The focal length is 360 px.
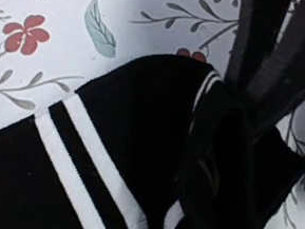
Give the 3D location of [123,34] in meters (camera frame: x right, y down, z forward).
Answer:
(-0.011, -0.030, 0.135)

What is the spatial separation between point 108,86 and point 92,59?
0.019 m

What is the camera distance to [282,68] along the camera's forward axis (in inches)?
2.92

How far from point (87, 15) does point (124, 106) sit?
1.82 inches

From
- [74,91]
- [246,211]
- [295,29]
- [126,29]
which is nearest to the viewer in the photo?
[295,29]

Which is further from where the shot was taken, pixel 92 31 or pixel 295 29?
pixel 92 31

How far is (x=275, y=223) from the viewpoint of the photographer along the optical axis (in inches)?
4.55

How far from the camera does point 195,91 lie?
0.391 feet

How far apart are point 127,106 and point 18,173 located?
1.52 inches

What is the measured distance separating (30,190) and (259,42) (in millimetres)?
76

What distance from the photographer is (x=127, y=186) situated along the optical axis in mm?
102

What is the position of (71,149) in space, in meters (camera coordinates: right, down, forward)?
(-0.024, 0.010, 0.103)

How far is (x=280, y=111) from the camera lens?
0.079 metres

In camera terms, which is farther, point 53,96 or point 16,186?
point 53,96

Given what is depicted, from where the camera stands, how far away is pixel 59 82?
0.393ft

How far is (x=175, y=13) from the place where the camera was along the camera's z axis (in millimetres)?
147

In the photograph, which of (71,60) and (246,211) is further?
(71,60)

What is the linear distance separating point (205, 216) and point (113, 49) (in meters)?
0.071

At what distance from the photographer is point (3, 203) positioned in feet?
0.301

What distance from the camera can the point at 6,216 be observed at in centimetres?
9.0

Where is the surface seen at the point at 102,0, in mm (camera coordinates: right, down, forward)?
(-21, -46, 140)

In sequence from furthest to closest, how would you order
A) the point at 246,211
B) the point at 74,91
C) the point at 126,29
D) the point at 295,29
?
the point at 126,29
the point at 74,91
the point at 246,211
the point at 295,29

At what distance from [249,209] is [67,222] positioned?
0.163 ft
